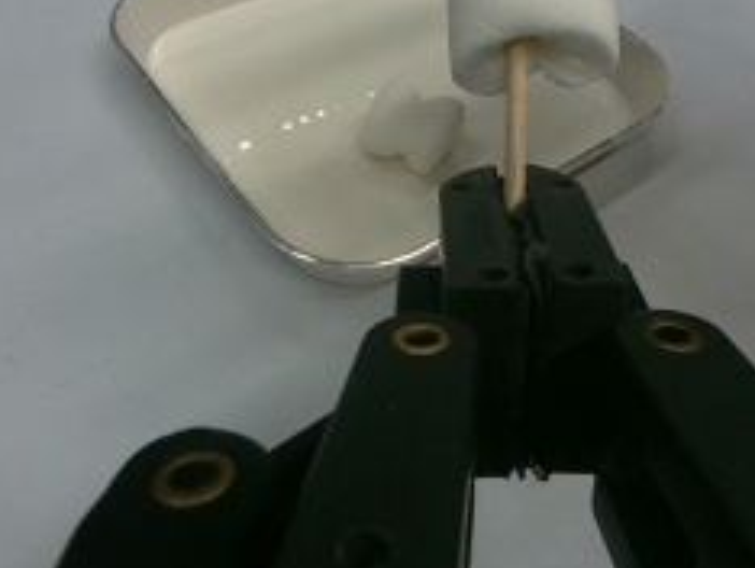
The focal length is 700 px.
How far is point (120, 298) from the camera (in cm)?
18.6
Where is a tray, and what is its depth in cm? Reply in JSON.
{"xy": [269, 33], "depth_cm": 26.1}
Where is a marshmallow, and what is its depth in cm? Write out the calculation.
Location: (411, 127)
Edge pixels: (368, 110), (453, 142)
Apparent size = sqrt((453 - 368)^2 + (142 - 110)^2) = 91 px
Actual size ≈ 3.0 cm
Distance from the camera = focal length * actual size / apparent size = 700 * 3.0 / 91 = 23.1 cm
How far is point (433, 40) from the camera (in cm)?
26.7
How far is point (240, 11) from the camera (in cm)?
26.8
